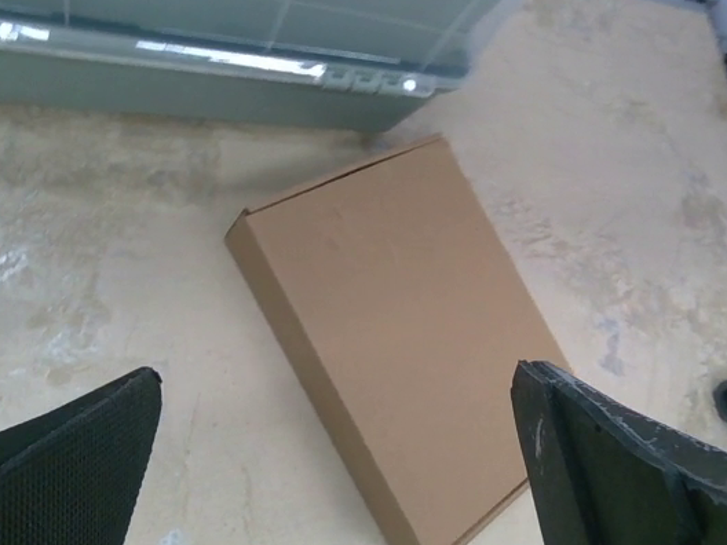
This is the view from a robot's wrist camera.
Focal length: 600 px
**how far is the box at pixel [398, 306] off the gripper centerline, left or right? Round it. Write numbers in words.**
right: two centimetres

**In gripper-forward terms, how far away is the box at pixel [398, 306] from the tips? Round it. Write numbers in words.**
eighteen centimetres

